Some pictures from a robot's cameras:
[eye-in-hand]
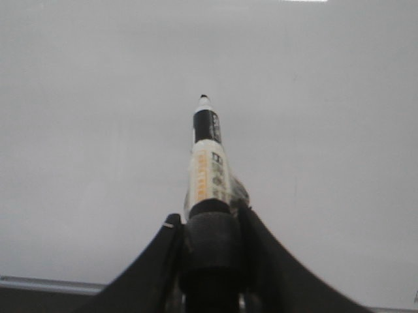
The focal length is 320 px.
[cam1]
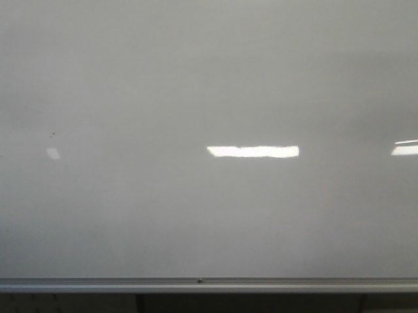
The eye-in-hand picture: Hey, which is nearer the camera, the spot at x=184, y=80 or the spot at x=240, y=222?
the spot at x=240, y=222

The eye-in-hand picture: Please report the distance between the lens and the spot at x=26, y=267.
16.3 inches

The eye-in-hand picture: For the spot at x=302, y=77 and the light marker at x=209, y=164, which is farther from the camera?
the spot at x=302, y=77

